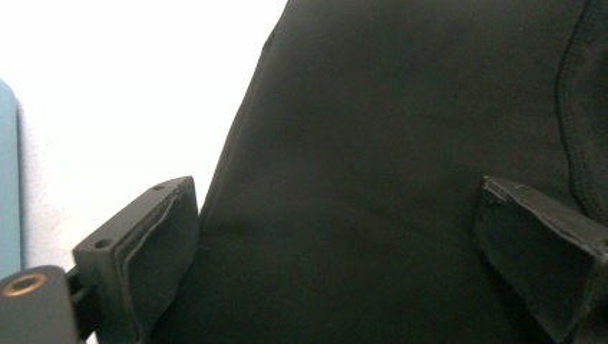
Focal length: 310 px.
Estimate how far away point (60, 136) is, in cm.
11.2
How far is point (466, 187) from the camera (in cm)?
9.8
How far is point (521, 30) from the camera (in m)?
0.133
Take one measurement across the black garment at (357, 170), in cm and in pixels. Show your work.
True size ≈ 11.3 cm
Edges: (216, 170), (568, 172)
Size in the image = √((568 − 216)² + (172 − 170)²) = 352 px
